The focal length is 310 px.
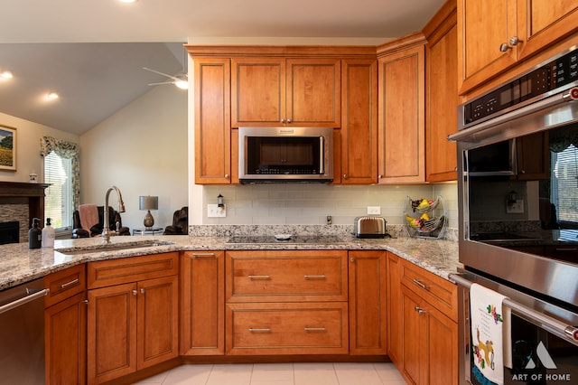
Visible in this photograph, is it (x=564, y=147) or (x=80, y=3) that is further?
(x=80, y=3)

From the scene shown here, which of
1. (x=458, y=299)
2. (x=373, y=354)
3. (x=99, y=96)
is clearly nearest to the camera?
(x=458, y=299)

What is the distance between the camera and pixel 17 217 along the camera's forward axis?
5473mm

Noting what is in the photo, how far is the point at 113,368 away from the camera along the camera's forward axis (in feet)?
6.48

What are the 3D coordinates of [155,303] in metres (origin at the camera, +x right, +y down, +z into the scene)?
(-0.93, 0.78, 2.17)

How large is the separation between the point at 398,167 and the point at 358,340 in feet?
4.53

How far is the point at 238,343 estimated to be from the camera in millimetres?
2299

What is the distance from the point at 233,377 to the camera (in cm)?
220

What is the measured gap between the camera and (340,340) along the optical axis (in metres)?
2.30

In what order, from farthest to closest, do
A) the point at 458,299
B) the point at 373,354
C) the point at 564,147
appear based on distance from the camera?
the point at 373,354 → the point at 458,299 → the point at 564,147

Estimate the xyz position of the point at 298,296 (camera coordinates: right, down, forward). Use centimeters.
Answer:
(7, 78, 231)

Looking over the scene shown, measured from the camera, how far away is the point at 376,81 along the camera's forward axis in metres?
2.64

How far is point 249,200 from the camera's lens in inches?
114

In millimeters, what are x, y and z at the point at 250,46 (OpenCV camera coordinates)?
(-322, -1223, 2600)

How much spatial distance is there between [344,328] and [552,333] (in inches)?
61.5

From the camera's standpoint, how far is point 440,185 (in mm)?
2754

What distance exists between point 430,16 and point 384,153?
1.20 meters

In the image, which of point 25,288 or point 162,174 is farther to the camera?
point 162,174

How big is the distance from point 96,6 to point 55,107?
4653 millimetres

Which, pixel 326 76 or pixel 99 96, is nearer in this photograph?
pixel 326 76

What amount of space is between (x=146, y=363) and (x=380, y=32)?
326cm

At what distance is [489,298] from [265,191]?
6.75 ft

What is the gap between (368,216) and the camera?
9.22 ft
